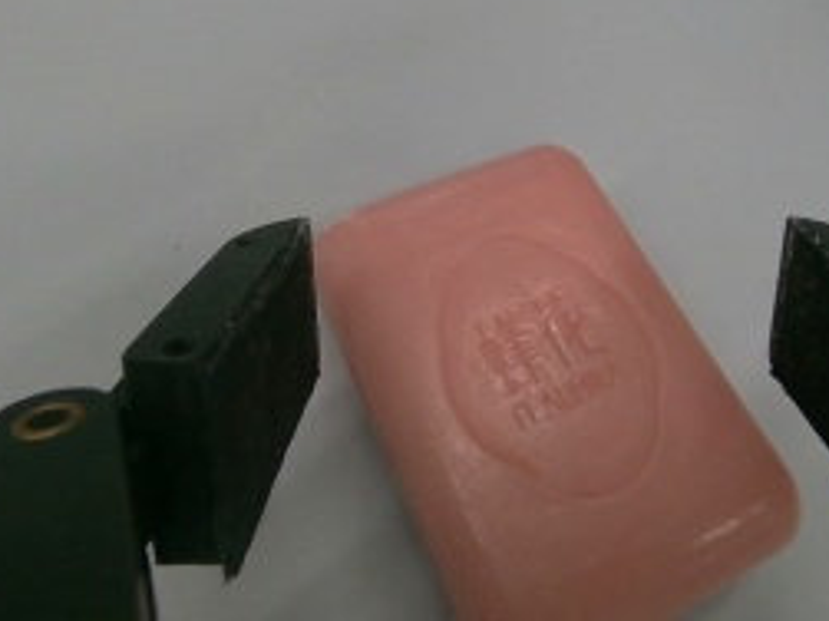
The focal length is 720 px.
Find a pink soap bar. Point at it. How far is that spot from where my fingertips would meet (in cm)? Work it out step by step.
Where the fingertips would meet: at (530, 272), depth: about 11.4 cm
Pink soap bar: at (599, 487), depth: about 10.1 cm
Forward = object depth - fingertip depth = 10.1 - 11.4 = -1.3 cm
Right of the fingertips: about 0.9 cm
Down from the fingertips: about 3.0 cm
Total distance = sqrt(forward^2 + right^2 + down^2) = sqrt((-1.3)^2 + 0.9^2 + 3.0^2) = 3.4 cm
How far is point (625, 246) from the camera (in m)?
0.12
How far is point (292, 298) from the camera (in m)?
0.09
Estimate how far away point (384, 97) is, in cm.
16.8
